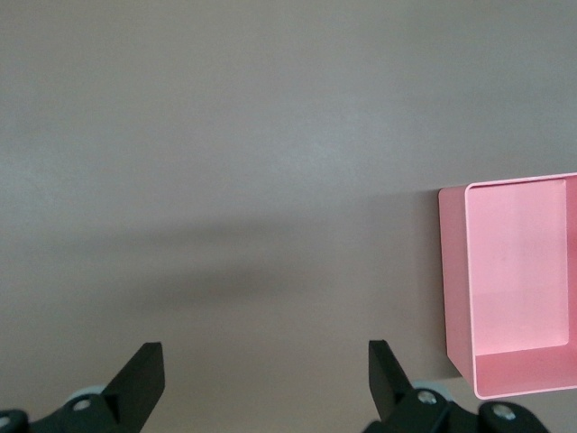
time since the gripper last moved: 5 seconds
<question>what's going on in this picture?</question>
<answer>an empty pink container sits on a plain grey surface at the right, with two black gripper fingers poking in along the bottom.</answer>
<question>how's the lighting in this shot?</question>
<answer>soft and a bit dim, with faint shadows</answer>
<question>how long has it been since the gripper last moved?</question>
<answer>it's been 5 seconds since the gripper last moved.</answer>
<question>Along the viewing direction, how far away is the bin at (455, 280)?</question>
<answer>54.1 cm</answer>
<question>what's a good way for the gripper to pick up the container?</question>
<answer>pinch one of its side walls gently</answer>
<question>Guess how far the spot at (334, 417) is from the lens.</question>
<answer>60.5 cm</answer>
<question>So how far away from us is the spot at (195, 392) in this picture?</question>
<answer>58.9 cm</answer>
